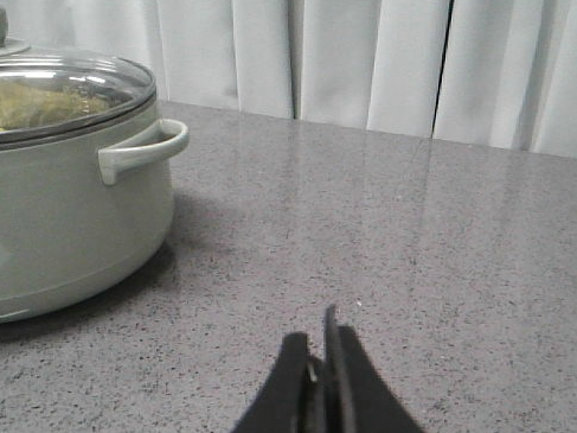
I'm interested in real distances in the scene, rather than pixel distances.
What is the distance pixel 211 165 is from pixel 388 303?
31.1 centimetres

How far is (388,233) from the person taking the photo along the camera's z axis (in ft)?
1.77

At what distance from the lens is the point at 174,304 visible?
43.6 centimetres

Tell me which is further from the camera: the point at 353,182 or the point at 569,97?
the point at 569,97

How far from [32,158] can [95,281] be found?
3.92 inches

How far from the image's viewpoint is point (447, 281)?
0.47m

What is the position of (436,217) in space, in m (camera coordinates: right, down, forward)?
(0.146, 0.001, 0.571)

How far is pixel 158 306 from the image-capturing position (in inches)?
17.04

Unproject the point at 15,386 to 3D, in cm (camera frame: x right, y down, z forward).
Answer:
(-16.4, 10.2, 36.2)

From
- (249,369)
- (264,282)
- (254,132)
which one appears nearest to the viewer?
(249,369)

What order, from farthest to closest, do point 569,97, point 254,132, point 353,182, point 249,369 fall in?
point 254,132 → point 569,97 → point 353,182 → point 249,369

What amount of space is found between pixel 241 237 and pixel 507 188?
309 mm

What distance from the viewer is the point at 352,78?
0.79 metres

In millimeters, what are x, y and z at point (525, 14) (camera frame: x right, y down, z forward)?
(277, -235, 677)

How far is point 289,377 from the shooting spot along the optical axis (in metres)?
0.09

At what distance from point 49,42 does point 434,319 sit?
2.616 feet

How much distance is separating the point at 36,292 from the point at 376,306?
0.774 feet

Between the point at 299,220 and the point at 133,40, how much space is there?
0.49m

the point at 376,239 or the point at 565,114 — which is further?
the point at 565,114

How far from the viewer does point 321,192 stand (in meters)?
0.62

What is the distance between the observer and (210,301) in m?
0.44

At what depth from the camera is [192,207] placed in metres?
0.58

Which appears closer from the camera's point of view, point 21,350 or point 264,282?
point 21,350
